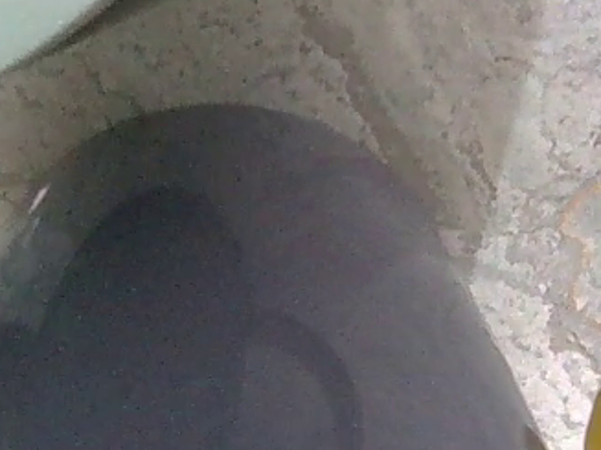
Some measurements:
### how much further back is the surface at (x=381, y=140) compared to the surface at (x=214, y=410)
Measure in millimetres.
around 54 mm

### What distance is there between the surface at (x=79, y=72) and the surface at (x=600, y=232) in millimetres?
around 93 mm

### What's the range from the camera to the surface at (x=78, y=98) in millimetres?
around 113 mm

### When you look at this photo, can you tell me which of the two, the surface at (x=596, y=322) or the surface at (x=79, y=72), is positioned farther away from the camera that took it?
the surface at (x=596, y=322)

